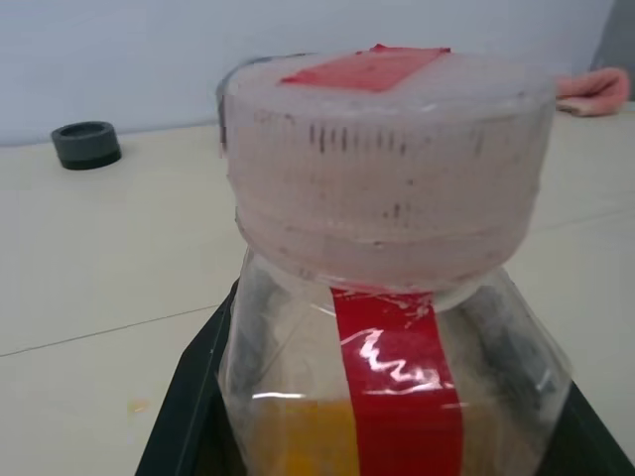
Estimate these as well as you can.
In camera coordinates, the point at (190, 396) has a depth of 6.3 centimetres.
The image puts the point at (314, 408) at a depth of 6.6 centimetres.
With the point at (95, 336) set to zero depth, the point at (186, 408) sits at -16.0 centimetres.
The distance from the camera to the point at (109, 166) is 42.2 centimetres.
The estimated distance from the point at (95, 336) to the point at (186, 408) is 19.4 centimetres.
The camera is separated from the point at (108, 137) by 41.6 centimetres.
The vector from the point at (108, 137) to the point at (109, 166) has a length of 3.1 centimetres.
